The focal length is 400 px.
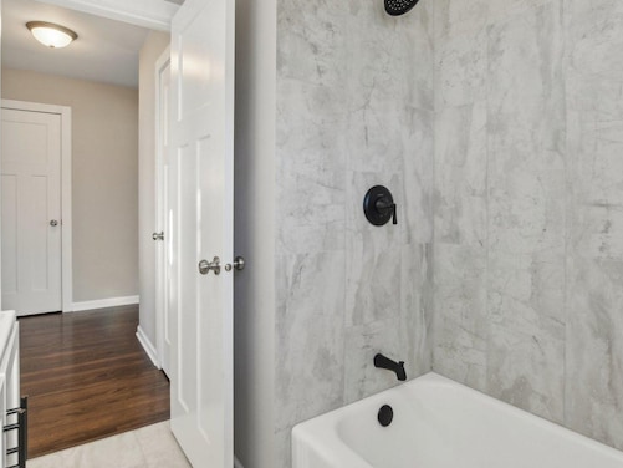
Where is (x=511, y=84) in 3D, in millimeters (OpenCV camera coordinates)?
(759, -567, 1475)

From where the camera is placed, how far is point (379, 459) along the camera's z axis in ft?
4.89

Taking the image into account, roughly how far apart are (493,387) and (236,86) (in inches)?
63.8

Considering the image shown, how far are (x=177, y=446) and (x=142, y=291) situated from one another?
1714 millimetres

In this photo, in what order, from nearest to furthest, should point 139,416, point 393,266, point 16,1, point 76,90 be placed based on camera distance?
1. point 393,266
2. point 139,416
3. point 16,1
4. point 76,90

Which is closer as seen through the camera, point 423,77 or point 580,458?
point 580,458

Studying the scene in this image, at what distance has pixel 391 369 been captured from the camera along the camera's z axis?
1544 mm

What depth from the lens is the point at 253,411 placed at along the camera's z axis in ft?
5.20

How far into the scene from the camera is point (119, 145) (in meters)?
4.69

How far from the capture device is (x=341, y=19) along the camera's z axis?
4.91ft

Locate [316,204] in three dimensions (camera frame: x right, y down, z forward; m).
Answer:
(0.02, -0.11, 1.46)

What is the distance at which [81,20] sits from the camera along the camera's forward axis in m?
3.01

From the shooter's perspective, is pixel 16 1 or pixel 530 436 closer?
pixel 530 436

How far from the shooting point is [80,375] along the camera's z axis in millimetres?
2829

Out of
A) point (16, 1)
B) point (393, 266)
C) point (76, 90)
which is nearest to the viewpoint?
point (393, 266)

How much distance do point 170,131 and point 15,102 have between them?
9.97 ft

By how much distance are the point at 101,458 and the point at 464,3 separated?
262cm

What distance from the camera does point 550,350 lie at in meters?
1.37

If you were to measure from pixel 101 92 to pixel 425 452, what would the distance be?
4.71 metres

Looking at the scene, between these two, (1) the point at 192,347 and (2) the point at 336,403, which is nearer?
(2) the point at 336,403

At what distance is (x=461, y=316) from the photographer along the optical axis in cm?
169

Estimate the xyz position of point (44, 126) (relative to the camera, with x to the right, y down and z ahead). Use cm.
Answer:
(-273, -110, 426)

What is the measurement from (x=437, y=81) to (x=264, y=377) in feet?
4.75
